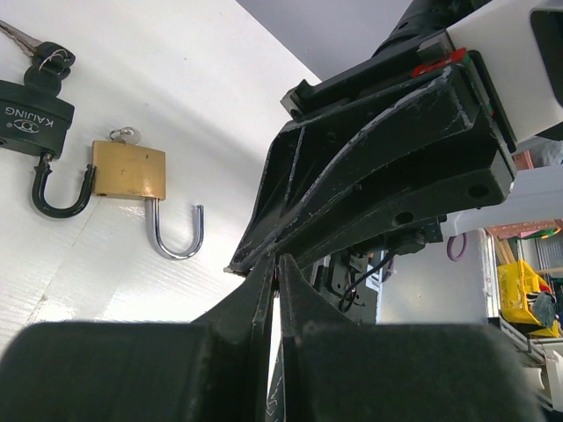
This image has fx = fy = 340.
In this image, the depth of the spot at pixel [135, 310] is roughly 30.7 cm.
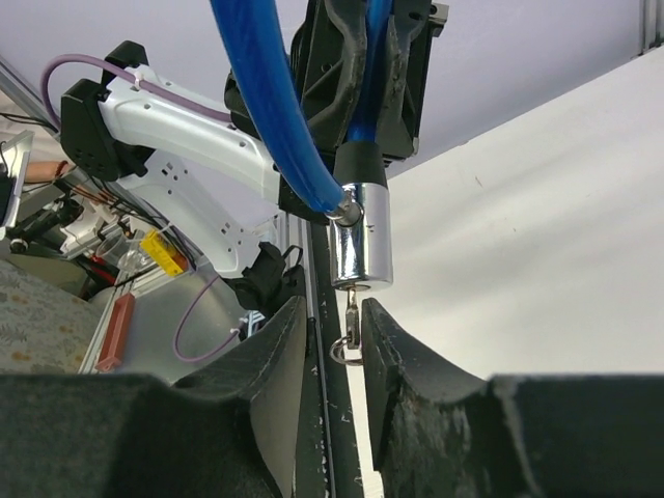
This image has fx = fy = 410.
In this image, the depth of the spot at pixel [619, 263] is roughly 47.5 cm.
